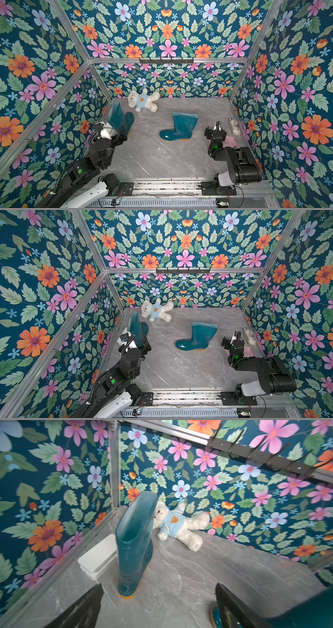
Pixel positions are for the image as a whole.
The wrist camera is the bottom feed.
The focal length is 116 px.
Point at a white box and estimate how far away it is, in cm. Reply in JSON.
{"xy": [98, 554], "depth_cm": 38.5}
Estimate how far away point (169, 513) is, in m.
0.555
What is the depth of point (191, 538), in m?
0.497
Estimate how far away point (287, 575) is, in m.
0.567
